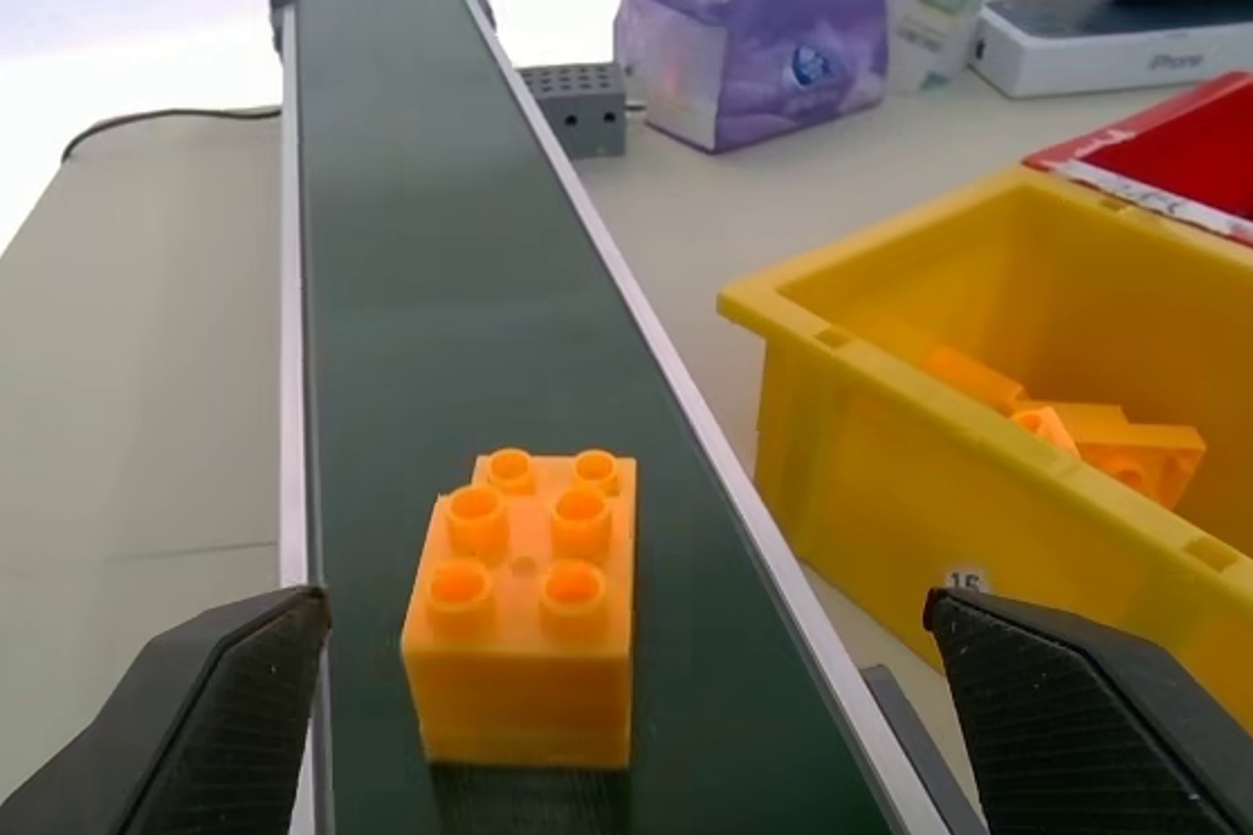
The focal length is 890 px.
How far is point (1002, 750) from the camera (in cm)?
8.7
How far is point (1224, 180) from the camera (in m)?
0.303
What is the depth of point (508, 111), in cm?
32.9
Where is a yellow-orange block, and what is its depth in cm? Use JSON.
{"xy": [524, 602], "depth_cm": 12.2}
